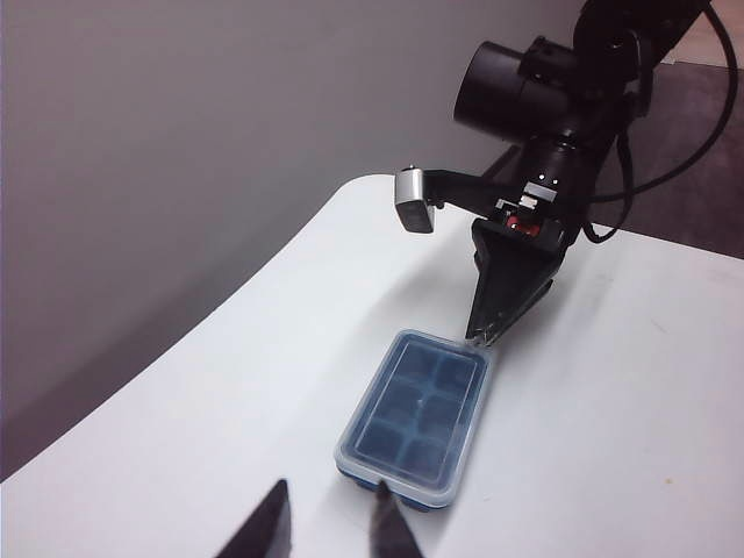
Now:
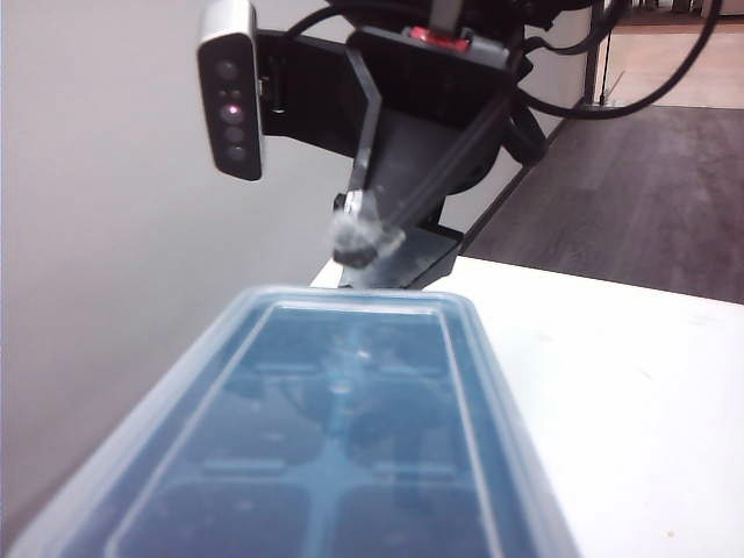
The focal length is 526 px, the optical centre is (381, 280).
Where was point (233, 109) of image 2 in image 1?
moved
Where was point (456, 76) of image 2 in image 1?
moved
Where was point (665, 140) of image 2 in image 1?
[691, 99]
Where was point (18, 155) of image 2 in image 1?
[20, 47]
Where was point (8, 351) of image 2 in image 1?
[6, 254]
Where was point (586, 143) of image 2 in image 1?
hidden
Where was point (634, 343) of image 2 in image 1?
[649, 294]
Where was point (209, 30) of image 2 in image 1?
moved
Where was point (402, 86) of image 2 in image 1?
moved
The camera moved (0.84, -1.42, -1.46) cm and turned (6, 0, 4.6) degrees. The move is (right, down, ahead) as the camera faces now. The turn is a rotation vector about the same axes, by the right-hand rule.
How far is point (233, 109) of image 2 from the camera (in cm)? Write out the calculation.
Match in image 1: it moved, so can't triangulate
Estimated depth: about 22.2 cm
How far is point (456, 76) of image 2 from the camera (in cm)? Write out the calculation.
Match in image 1: it moved, so can't triangulate
Estimated depth: about 18.2 cm
